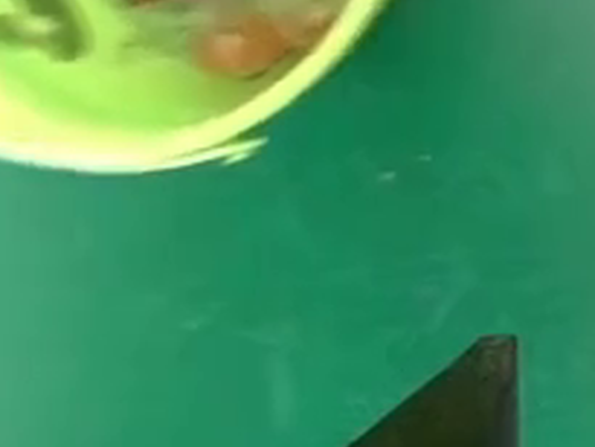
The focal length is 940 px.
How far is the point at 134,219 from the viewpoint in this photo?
0.346 meters

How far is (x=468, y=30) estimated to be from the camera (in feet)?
1.014

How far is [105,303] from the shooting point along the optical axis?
0.353m

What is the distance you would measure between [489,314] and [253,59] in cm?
11.5

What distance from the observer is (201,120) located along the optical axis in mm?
273

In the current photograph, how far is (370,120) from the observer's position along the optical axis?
1.054ft

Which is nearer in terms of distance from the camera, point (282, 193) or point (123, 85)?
point (123, 85)

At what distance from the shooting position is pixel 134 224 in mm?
346

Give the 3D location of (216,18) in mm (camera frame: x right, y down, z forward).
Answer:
(-23, -62, 298)

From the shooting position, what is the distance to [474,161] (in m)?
0.315

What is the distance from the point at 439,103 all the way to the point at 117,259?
124 millimetres

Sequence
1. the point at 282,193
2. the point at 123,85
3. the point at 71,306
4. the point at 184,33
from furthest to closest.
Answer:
1. the point at 71,306
2. the point at 282,193
3. the point at 184,33
4. the point at 123,85

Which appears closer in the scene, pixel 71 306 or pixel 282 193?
pixel 282 193

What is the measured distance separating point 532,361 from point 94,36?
17.5 centimetres

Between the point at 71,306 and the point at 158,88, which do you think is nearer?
the point at 158,88

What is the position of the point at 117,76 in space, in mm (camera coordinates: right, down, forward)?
(-49, -42, 289)

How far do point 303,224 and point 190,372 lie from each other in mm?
67

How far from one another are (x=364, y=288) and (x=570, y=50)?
0.353 ft

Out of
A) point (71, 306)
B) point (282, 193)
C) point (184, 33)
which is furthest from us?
point (71, 306)

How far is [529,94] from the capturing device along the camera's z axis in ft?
1.007

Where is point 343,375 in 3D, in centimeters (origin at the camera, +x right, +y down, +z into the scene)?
(1.7, 5.3, 33.6)

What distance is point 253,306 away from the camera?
1.117 ft

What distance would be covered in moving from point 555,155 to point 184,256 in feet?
0.434
